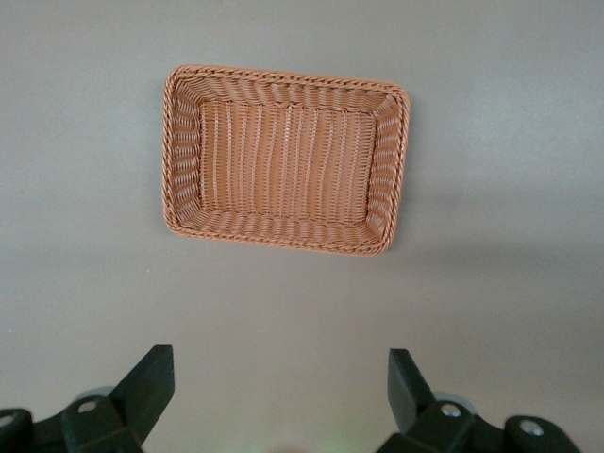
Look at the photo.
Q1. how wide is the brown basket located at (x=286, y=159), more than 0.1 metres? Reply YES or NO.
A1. YES

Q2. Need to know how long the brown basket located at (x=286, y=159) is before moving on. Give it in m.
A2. Approx. 0.343 metres

